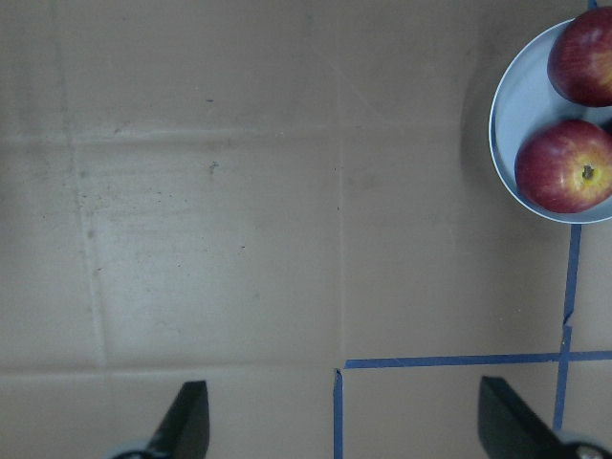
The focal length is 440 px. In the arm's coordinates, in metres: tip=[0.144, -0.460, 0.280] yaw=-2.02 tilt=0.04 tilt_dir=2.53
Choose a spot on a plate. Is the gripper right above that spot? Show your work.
Plate: at (528, 104)
Going straight down, the gripper lands at: (323, 251)
Offset right in the image ≈ 0.189 m
Offset up in the image ≈ 0.137 m
Image right, in the arm's axes = (cos(yaw), sin(yaw)) = (cos(-2.02), sin(-2.02)) = (-0.434, -0.901)
Image up, in the arm's axes = (-sin(yaw), cos(yaw)) = (0.901, -0.434)
Move = offset right · image right + offset up · image up = 0.189 · (-0.434, -0.901) + 0.137 · (0.901, -0.434) = (0.041, -0.230) m
New position = tip + move = (0.144, -0.460) + (0.041, -0.230) = (0.185, -0.690) m
Length of the move = √(0.041² + (-0.230)²) = 0.234 m
Lined up (within 0.02 m)? 0.234 ≥ 0.02, so no
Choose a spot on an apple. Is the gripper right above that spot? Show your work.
Apple: at (564, 163)
Going straight down, the gripper lands at: (323, 251)
Offset right in the image ≈ 0.194 m
Offset up in the image ≈ 0.084 m
Image right, in the arm's axes = (cos(yaw), sin(yaw)) = (cos(-2.02), sin(-2.02)) = (-0.434, -0.901)
Image up, in the arm's axes = (-sin(yaw), cos(yaw)) = (0.901, -0.434)
Move = offset right · image right + offset up · image up = 0.194 · (-0.434, -0.901) + 0.084 · (0.901, -0.434) = (-0.009, -0.211) m
New position = tip + move = (0.144, -0.460) + (-0.009, -0.211) = (0.135, -0.671) m
Length of the move = √((-0.009)² + (-0.211)²) = 0.211 m
Lined up (within 0.02 m)? 0.211 ≥ 0.02, so no
